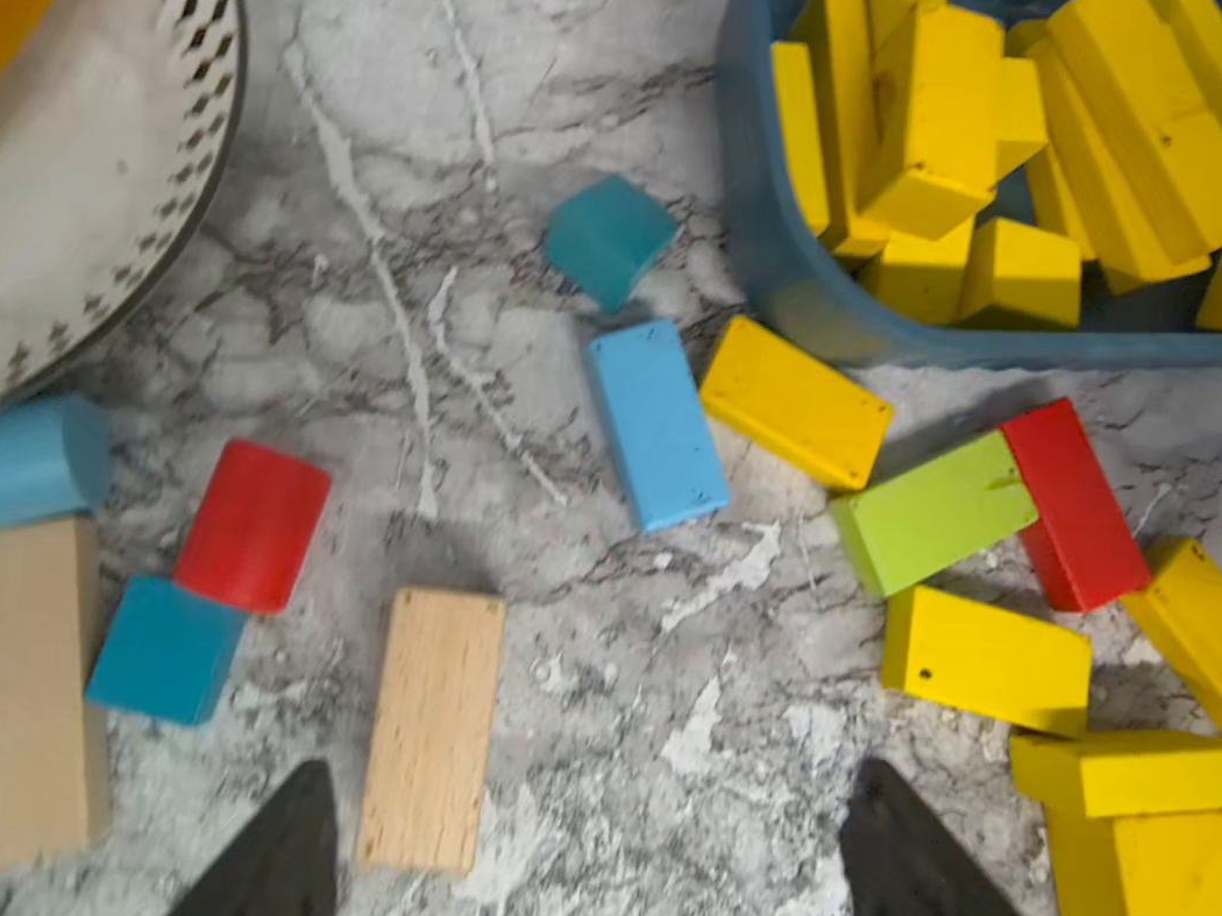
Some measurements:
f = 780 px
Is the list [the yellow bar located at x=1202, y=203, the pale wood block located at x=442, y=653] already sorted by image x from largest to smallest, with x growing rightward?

yes

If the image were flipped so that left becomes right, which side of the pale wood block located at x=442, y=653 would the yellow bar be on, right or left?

left

